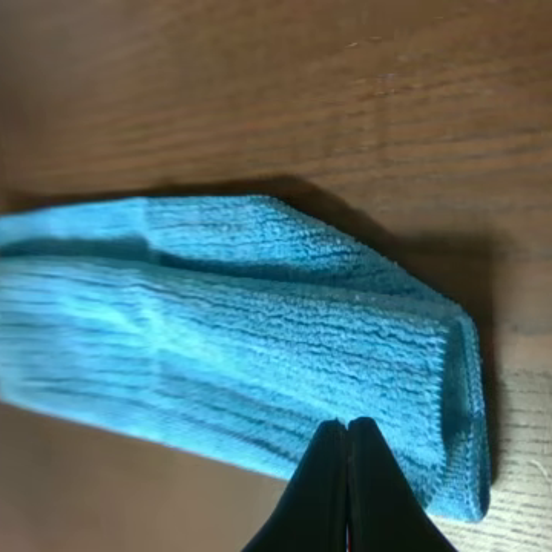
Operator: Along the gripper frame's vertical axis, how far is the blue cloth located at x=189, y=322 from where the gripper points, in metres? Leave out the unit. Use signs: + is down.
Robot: 0.03
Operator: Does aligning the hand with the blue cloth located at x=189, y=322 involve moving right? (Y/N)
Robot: N
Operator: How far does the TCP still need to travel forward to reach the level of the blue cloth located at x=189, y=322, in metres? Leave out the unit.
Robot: 0.11
